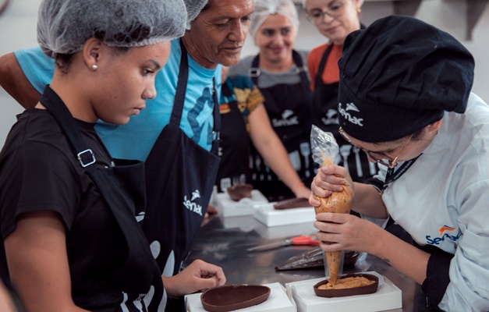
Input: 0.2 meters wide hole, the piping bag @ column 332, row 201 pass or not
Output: yes
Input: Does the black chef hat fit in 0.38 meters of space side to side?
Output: yes
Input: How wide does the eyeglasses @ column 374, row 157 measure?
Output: For the eyeglasses @ column 374, row 157, the width is 0.15 meters.
